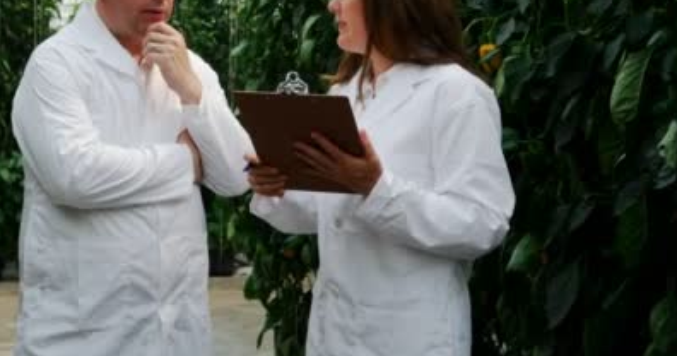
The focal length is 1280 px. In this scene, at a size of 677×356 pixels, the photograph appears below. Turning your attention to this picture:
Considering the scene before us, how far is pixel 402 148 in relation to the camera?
1916 mm

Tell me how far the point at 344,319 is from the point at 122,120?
0.54 meters

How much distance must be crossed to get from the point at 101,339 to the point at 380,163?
580 mm

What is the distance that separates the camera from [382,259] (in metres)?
1.91

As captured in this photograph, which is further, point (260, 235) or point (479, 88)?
point (260, 235)

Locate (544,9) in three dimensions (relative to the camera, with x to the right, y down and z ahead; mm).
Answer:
(362, -296, 2247)

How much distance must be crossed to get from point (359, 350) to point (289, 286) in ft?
6.52

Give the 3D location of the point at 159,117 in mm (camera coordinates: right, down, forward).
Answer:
(-306, -104, 2186)

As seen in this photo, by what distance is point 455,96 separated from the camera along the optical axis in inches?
73.2

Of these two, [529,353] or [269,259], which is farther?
[269,259]

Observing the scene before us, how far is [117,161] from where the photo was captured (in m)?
2.04

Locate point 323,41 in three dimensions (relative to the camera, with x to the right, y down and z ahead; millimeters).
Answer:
(-38, -355, 3338)

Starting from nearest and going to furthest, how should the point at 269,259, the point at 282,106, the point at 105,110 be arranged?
the point at 282,106
the point at 105,110
the point at 269,259

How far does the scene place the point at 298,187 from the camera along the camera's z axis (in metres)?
1.91

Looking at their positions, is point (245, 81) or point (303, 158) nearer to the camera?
point (303, 158)

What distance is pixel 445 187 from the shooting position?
185cm

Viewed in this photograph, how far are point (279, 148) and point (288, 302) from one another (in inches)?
82.0

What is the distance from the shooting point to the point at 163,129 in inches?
86.1

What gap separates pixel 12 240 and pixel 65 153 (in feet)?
22.5

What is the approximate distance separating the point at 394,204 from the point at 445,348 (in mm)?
237

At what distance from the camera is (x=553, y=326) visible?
2061mm

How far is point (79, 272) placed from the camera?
206 cm

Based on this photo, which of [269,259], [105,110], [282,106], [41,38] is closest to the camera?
[282,106]
